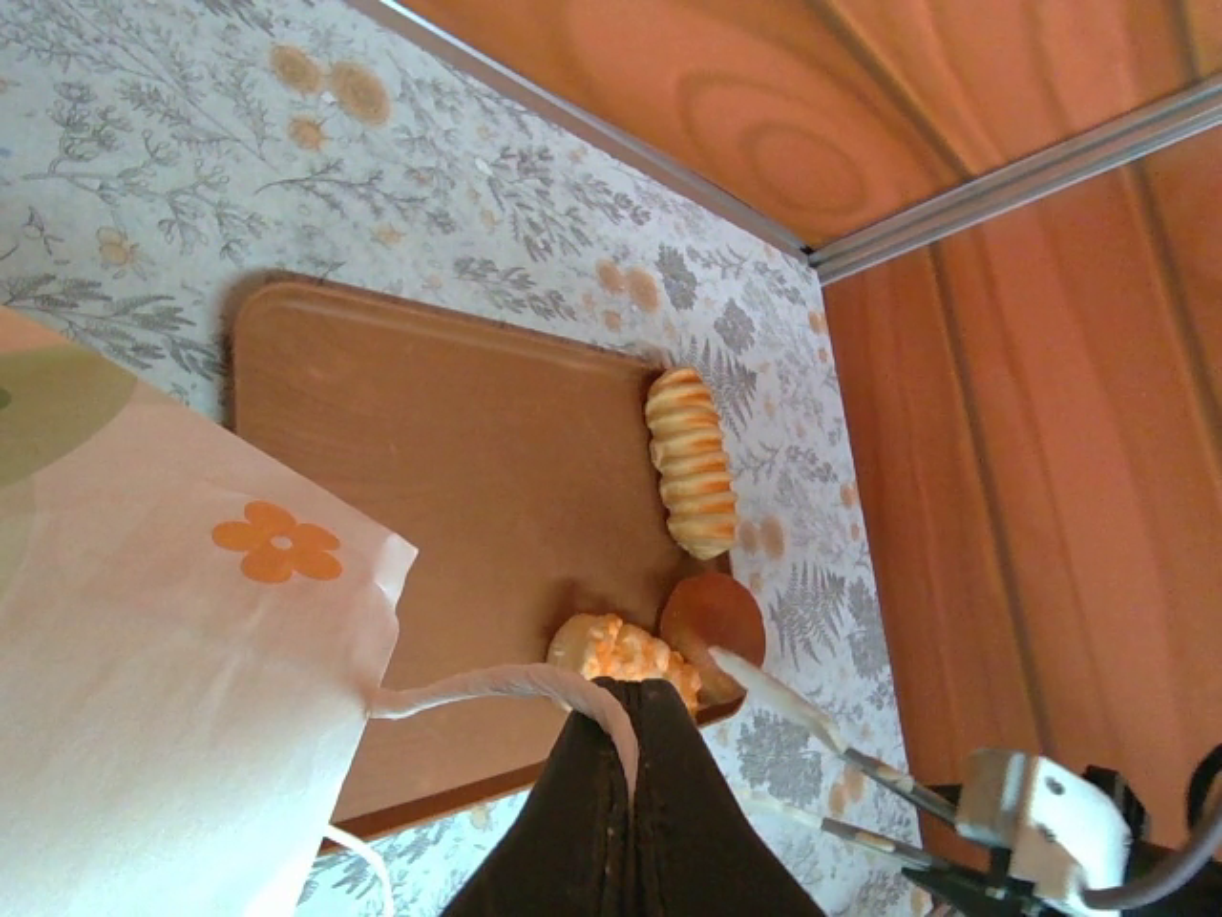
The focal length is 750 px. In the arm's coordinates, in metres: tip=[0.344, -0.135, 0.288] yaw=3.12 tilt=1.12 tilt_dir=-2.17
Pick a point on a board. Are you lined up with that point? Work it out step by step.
Board: pixel (459, 459)
Going straight down, the gripper lands at: (56, 745)
Offset right in the image ≈ 0.160 m
Offset up in the image ≈ 0.159 m
Image right, in the arm's axes = (cos(yaw), sin(yaw)) = (cos(3.12), sin(3.12)) = (-1.000, 0.022)
Image up, in the arm's axes = (-sin(yaw), cos(yaw)) = (-0.022, -1.000)
Move = offset right × image right + offset up × image up = 0.160 × (-1.000, 0.022) + 0.159 × (-0.022, -1.000) = (-0.163, -0.155) m
Goal = tip + move = (0.344, -0.135) + (-0.163, -0.155) = (0.181, -0.290) m
Length of the move = √((-0.163)² + (-0.155)²) = 0.225 m
Lined up (within 0.02 m)? 0.225 ≥ 0.02, so no
